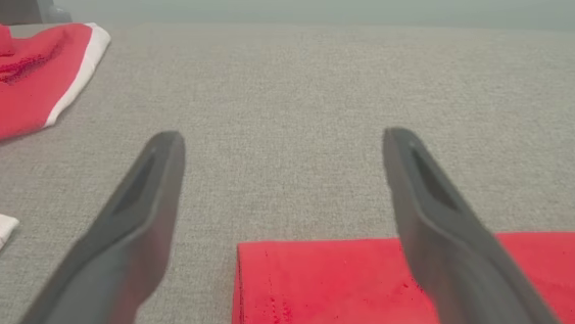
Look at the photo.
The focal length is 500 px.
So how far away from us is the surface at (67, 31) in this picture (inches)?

16.8 in

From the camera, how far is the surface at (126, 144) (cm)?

32.2 cm

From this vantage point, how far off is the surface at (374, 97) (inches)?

14.3 in

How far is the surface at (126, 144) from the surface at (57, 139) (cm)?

4.7 cm

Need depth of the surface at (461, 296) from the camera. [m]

0.073 m

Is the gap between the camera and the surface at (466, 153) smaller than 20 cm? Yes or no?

No

